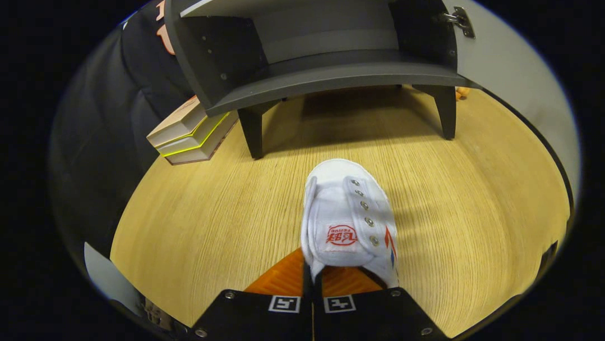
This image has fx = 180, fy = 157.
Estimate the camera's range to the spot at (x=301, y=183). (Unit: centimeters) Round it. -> The camera's distance to the spot at (x=301, y=183) comes out to 24cm.
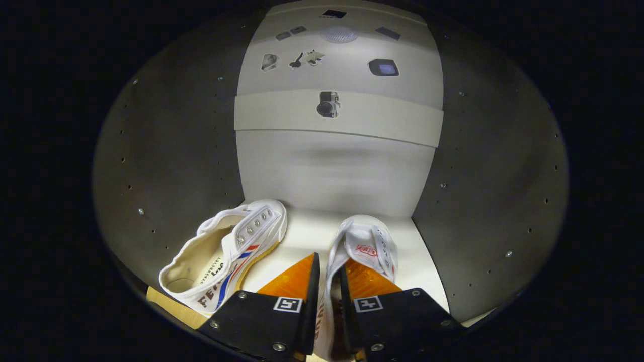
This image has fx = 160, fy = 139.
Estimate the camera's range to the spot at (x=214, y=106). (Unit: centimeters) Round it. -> The camera's distance to the spot at (x=214, y=106) comes out to 17cm.
